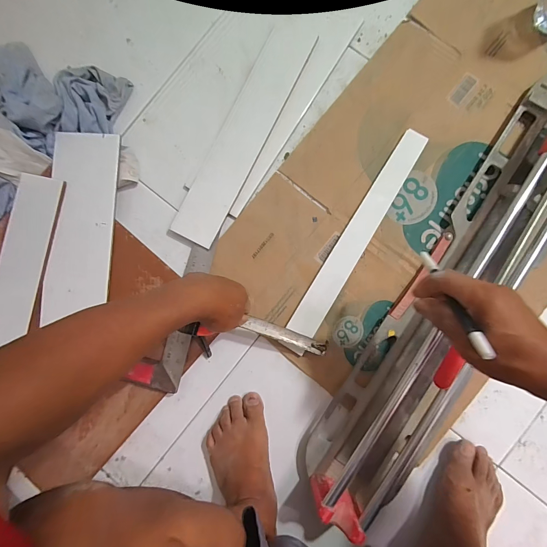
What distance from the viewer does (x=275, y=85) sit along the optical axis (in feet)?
1.736

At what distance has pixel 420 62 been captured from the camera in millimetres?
524

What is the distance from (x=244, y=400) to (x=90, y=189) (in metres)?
0.416

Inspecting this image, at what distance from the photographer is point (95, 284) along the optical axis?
0.491 metres

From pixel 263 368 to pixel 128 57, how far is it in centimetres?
58.8

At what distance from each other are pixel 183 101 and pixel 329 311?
0.443 metres

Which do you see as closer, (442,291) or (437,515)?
(442,291)

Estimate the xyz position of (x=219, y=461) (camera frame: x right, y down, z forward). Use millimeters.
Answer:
(-80, 282, 456)

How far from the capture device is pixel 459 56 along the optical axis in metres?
0.520

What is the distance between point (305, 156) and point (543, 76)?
1.308 feet

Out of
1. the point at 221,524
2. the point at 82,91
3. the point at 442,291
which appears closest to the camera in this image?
the point at 221,524

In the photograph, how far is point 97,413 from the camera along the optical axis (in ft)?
1.618

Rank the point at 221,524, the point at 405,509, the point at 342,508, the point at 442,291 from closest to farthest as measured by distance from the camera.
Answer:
the point at 221,524 → the point at 442,291 → the point at 342,508 → the point at 405,509

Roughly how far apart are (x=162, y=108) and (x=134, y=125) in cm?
5.7

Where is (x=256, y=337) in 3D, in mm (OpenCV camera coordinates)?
(-27, 103, 493)

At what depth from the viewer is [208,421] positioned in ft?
1.596

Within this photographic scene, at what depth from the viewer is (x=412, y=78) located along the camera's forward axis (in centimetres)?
52.1

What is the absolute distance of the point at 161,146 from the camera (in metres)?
0.536

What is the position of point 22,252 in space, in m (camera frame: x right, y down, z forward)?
(-0.397, -0.033, 0.495)

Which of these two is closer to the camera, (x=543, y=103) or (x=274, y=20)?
(x=543, y=103)

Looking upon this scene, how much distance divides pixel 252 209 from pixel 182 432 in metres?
0.378

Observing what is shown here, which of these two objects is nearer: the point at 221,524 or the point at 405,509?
the point at 221,524

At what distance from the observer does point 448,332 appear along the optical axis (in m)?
0.289
